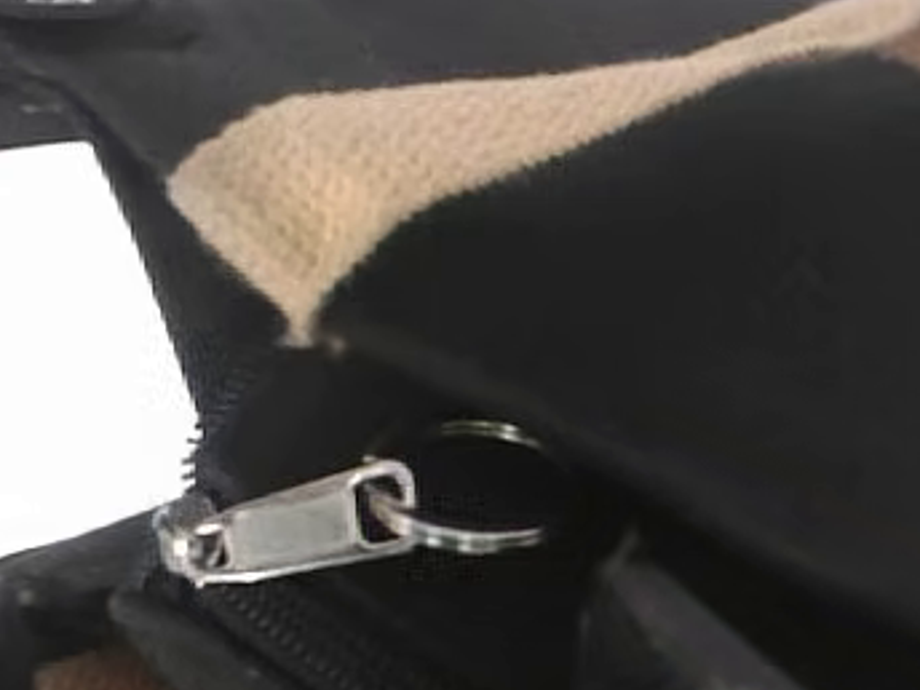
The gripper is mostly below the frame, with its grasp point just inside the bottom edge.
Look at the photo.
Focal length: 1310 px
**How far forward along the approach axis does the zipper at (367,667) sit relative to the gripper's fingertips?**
About 1.2cm along the axis.

